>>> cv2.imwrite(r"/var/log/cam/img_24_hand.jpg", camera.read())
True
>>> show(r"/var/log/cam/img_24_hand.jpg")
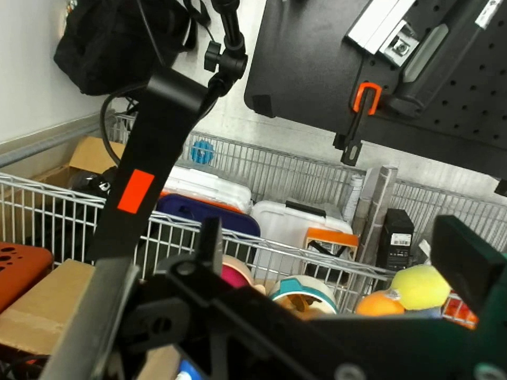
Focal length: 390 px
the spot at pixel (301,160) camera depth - 1.246 meters
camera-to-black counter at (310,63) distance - 0.516 meters
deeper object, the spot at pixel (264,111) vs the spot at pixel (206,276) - The spot at pixel (264,111)
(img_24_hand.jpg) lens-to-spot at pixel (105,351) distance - 0.083 meters
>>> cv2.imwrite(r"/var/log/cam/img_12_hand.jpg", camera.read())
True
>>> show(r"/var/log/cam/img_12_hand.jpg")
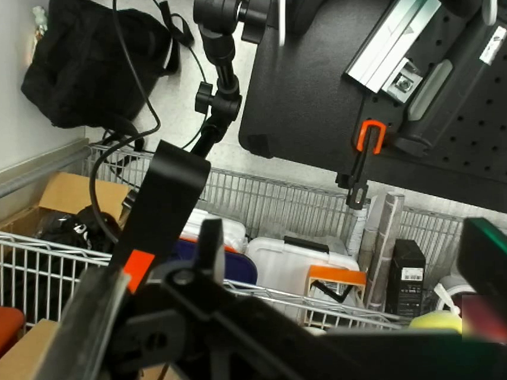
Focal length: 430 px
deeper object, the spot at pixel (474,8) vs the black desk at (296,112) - The black desk at (296,112)
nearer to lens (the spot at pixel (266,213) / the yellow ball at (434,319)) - The yellow ball at (434,319)
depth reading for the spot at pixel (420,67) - 0.498 meters
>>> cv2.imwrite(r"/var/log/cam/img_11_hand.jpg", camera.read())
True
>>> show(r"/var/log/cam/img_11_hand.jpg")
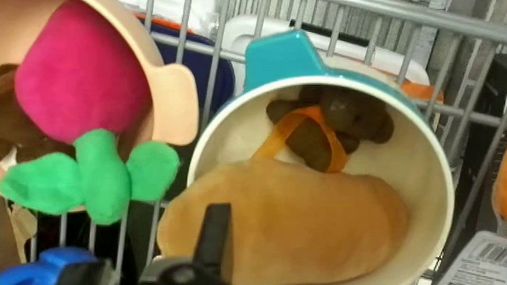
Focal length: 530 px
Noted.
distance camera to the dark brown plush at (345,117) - 0.263 meters
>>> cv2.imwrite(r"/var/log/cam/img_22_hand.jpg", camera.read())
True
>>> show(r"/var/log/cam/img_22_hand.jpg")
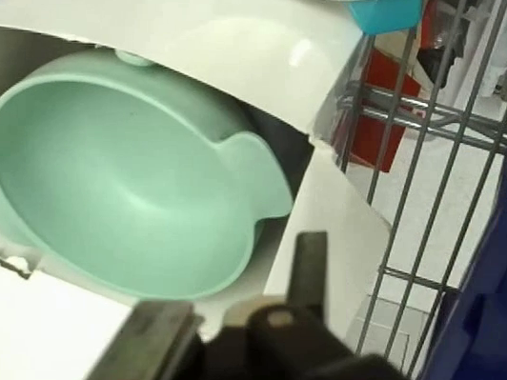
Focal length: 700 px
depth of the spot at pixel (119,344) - 0.116 meters
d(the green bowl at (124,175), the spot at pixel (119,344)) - 0.227 meters
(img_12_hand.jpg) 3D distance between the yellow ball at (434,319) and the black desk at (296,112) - 0.353 meters
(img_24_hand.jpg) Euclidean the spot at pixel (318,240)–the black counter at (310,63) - 0.637 meters
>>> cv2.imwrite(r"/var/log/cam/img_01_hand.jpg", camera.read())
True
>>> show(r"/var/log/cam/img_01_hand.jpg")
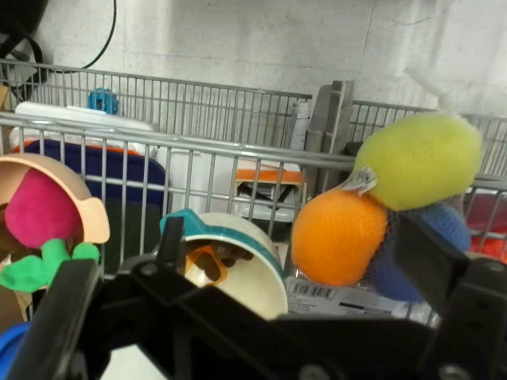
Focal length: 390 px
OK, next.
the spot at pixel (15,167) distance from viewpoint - 0.328 meters
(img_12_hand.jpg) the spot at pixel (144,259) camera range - 0.271 meters
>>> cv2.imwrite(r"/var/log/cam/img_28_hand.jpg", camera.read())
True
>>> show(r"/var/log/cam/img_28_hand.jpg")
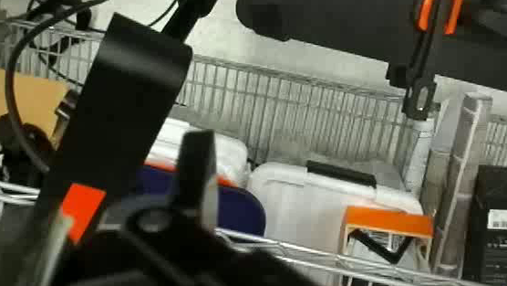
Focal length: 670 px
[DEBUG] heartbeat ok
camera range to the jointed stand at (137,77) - 0.243 meters
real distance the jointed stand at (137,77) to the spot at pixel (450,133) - 1.072 meters
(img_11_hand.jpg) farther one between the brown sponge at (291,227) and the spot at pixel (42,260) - The spot at pixel (42,260)
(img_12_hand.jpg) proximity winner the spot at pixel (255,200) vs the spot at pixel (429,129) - The spot at pixel (429,129)
